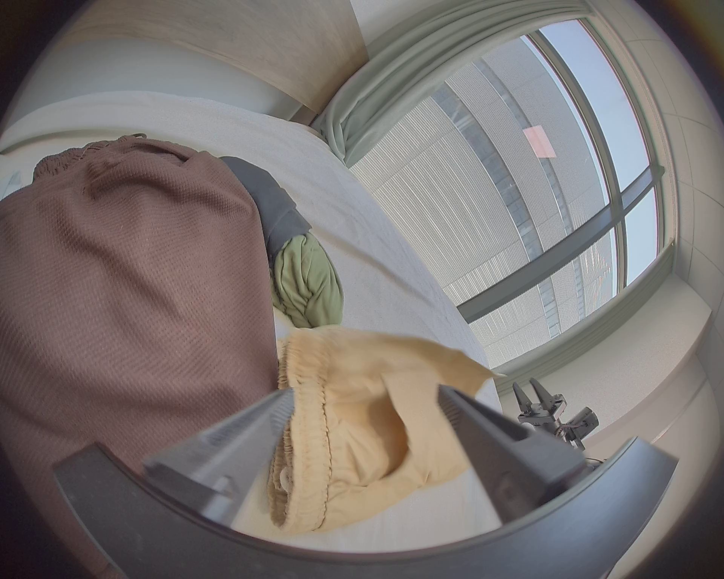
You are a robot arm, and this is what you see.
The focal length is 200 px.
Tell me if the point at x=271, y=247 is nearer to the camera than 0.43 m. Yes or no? Yes.
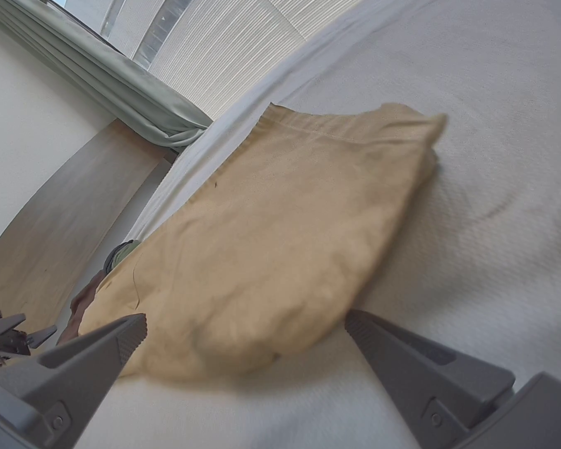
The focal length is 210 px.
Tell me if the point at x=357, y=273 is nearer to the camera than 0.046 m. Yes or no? No.
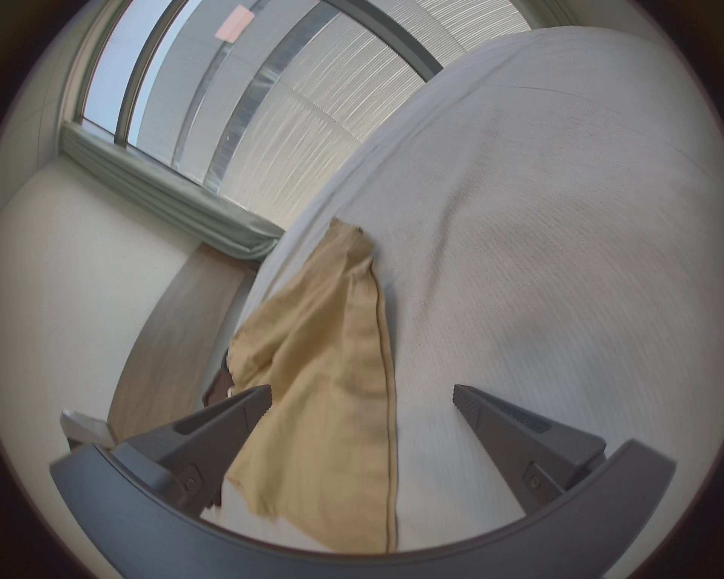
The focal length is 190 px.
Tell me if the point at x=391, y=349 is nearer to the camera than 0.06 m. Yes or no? No.
